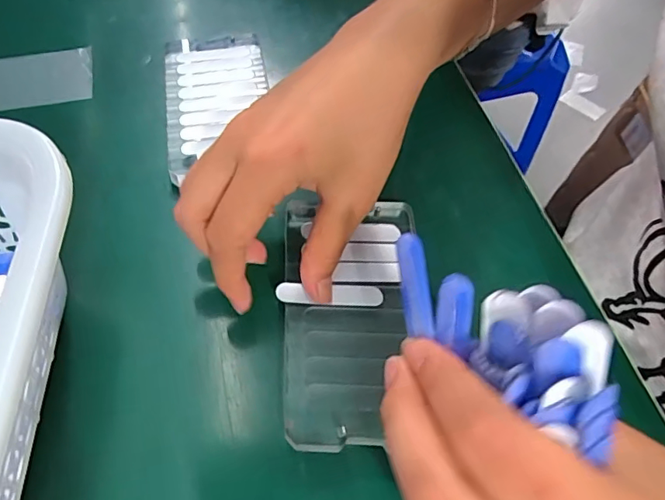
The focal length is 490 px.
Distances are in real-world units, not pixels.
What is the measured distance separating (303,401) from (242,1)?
31.6cm

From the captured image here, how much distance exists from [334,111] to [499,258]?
0.145 metres

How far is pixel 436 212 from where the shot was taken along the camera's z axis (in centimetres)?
29.8

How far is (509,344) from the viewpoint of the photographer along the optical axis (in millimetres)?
149

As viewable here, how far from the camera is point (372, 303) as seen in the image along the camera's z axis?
250 mm

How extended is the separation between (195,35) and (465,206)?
22.7cm

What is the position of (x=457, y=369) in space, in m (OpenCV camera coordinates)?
(0.034, 0.033, 0.150)

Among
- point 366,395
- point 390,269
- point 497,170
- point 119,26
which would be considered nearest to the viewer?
point 366,395

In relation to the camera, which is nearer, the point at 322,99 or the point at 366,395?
the point at 322,99

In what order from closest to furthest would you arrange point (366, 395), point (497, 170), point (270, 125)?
point (270, 125)
point (366, 395)
point (497, 170)

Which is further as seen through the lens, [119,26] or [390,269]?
[119,26]

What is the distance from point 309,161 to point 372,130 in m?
0.030

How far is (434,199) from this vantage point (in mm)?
297

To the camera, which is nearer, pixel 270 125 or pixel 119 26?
pixel 270 125

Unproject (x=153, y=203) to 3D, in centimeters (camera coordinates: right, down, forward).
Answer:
(-10.8, -2.8, 28.2)

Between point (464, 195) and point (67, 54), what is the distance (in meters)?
0.291

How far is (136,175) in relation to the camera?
28.5 centimetres

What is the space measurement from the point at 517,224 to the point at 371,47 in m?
0.136

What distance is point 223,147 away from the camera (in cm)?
20.1

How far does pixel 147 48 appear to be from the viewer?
33.7 centimetres

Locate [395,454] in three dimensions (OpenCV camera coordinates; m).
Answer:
(0.015, 0.054, 0.143)

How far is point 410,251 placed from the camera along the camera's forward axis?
0.551 ft

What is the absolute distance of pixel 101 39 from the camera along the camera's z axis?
1.102 feet
